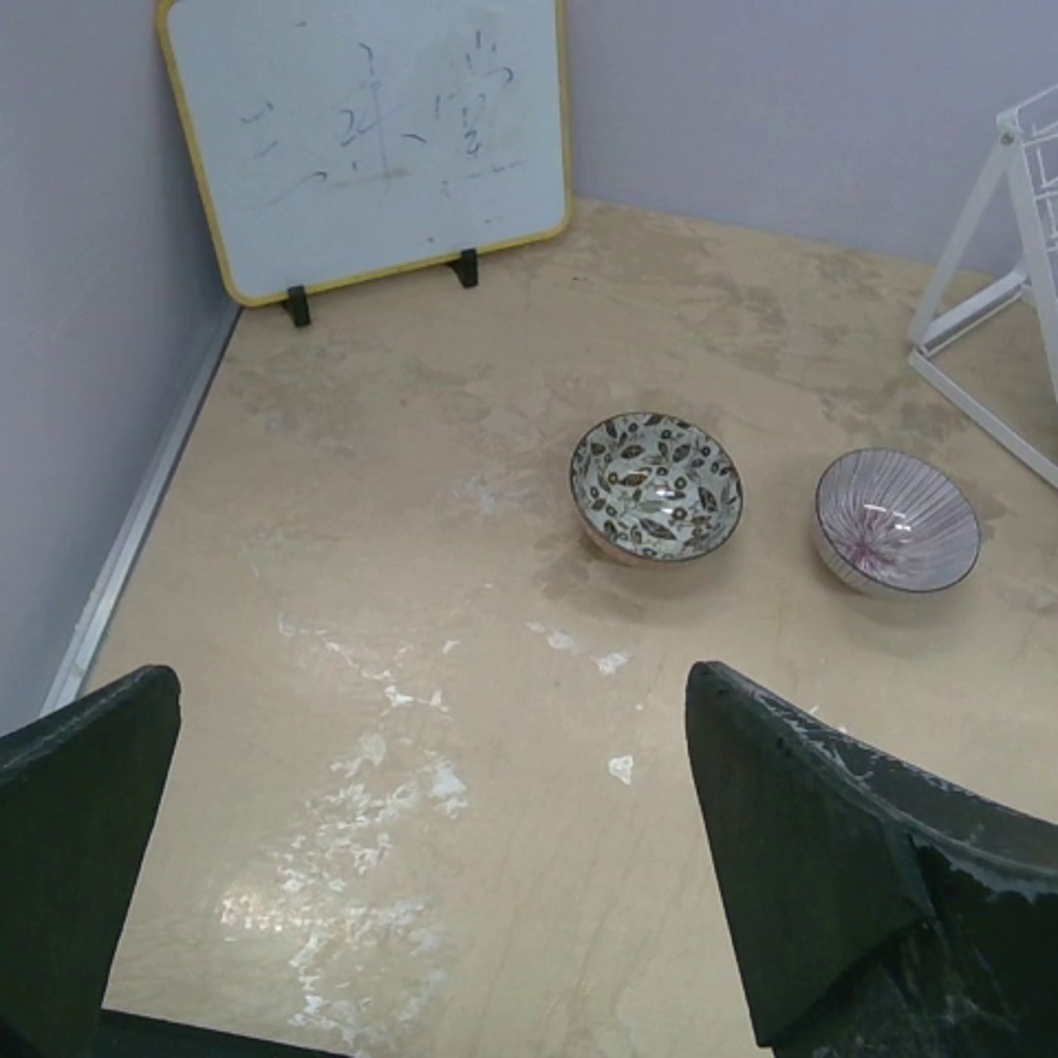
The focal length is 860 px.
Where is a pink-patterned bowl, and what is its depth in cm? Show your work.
Location: (895, 527)
Edge pixels: (814, 522), (975, 522)
Apparent size = 975 - 814 = 161 px
Real size ≈ 10.6 cm
Distance from the camera = focal length × real size / apparent size = 860 × 10.6 / 161 = 56.6 cm
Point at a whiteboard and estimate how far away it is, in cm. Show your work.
Location: (375, 137)
Edge pixels: (193, 152), (565, 139)
Apparent size = √((565 - 193)² + (152 - 139)²) = 372 px
Real size ≈ 29.6 cm
Distance from the camera = focal length × real size / apparent size = 860 × 29.6 / 372 = 68.4 cm
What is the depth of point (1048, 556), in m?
0.638
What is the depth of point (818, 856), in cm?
8.9
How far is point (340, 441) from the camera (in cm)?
63.5
